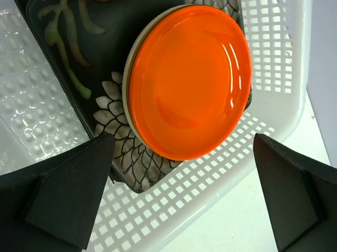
how much do we shift the wrist sideways to center the fingers on the round orange plate at (x=190, y=80)
I need it in m. Right: 0.005 m.
In the direction the gripper is pointing, how far off is the round orange plate at (x=190, y=80)? I need it in m. 0.087 m.
